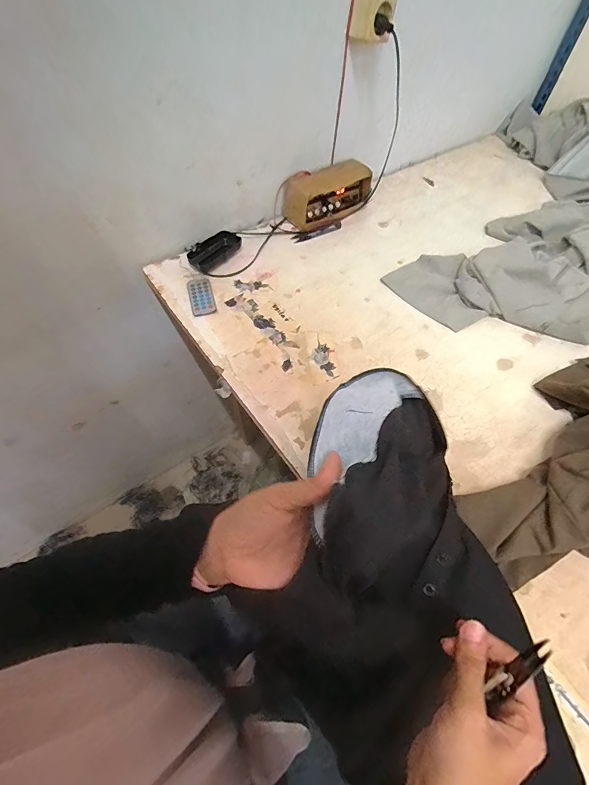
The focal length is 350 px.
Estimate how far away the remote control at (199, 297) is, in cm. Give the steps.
Edge pixels: (197, 277), (205, 315)
Real size across the view ~ 7.0 cm
Size in the image = sqrt((205 - 197)**2 + (315 - 277)**2) = 39 px
Distance = focal length * real size / size in the image = 350 * 7.0 / 39 = 62.8 cm
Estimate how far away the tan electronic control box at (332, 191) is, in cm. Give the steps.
Edge pixels: (282, 209), (372, 181)
Real size across the view ~ 19.7 cm
Size in the image = sqrt((372 - 282)**2 + (209 - 181)**2) = 94 px
Distance = focal length * real size / size in the image = 350 * 19.7 / 94 = 73.4 cm
